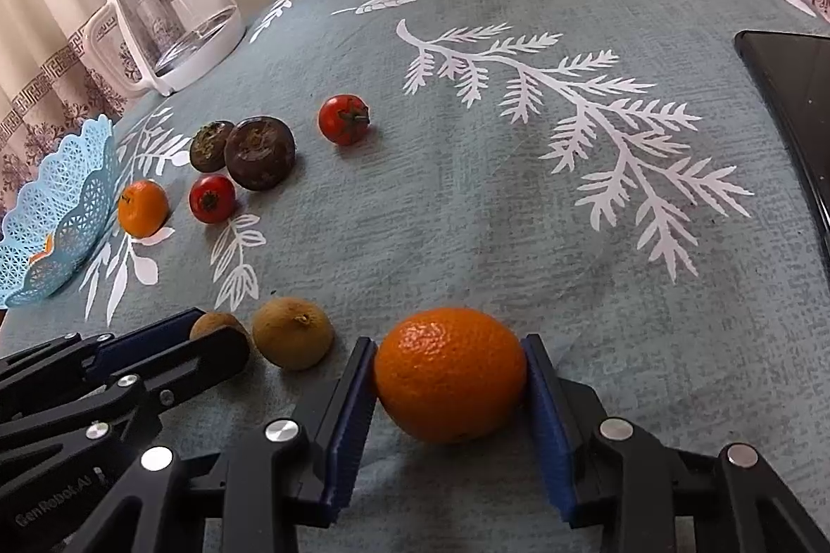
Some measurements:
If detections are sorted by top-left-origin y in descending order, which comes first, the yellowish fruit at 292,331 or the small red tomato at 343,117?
The yellowish fruit
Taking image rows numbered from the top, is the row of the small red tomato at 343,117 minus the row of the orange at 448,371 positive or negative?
Negative
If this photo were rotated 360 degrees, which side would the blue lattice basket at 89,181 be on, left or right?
Left
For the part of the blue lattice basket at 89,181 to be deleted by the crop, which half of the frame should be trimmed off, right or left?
Left
